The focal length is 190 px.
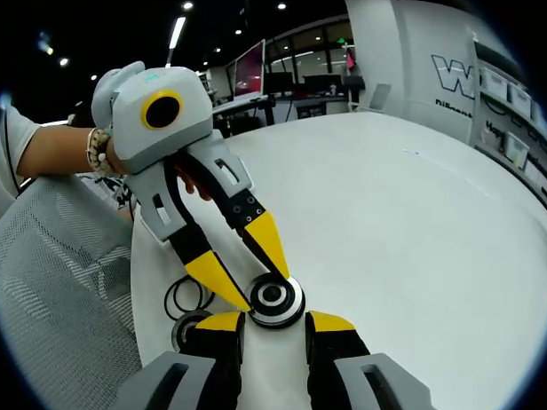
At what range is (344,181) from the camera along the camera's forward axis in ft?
0.838

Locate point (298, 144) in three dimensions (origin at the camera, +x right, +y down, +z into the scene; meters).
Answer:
(0.056, -0.138, 0.407)

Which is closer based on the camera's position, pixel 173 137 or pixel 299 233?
pixel 173 137

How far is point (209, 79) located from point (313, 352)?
15.501 feet

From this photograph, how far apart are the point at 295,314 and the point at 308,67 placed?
3.623 m

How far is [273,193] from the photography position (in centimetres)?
25.2

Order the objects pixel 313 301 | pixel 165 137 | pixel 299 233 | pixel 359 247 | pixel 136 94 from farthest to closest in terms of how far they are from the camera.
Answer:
pixel 299 233, pixel 359 247, pixel 313 301, pixel 165 137, pixel 136 94

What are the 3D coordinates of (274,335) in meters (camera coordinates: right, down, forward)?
(0.001, 0.091, 0.109)

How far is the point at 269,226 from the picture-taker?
124 mm

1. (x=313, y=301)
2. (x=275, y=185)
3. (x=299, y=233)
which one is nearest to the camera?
(x=313, y=301)

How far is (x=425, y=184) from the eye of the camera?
229 millimetres

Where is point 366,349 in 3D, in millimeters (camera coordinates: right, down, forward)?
(40, 62, 56)

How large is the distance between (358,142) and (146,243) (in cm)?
45.3

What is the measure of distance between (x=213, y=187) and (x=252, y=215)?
0.116 feet

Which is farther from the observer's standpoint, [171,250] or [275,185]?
[275,185]

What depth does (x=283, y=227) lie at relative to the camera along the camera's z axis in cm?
19.7

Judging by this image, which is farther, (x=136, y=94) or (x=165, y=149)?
(x=165, y=149)

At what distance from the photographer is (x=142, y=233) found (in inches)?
8.87

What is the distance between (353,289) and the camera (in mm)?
128

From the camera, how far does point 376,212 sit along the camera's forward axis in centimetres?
19.6

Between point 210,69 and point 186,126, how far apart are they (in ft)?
15.838

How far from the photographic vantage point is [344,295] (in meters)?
0.125

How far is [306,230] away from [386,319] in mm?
116
